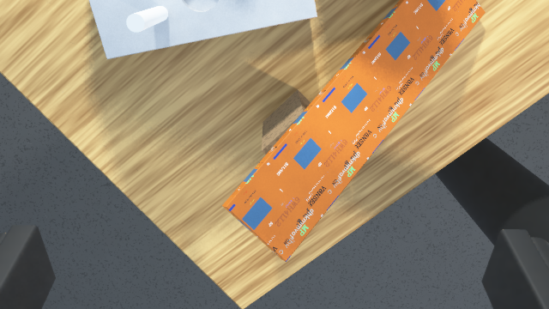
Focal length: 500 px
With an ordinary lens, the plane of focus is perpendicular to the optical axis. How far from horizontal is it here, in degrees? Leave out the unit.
20
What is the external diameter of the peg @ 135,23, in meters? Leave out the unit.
0.01
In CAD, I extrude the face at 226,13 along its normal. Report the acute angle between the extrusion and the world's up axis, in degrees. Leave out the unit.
0
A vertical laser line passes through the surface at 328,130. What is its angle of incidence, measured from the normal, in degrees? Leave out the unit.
27
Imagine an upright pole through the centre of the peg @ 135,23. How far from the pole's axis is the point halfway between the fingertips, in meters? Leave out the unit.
0.08
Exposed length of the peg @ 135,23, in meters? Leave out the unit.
0.06
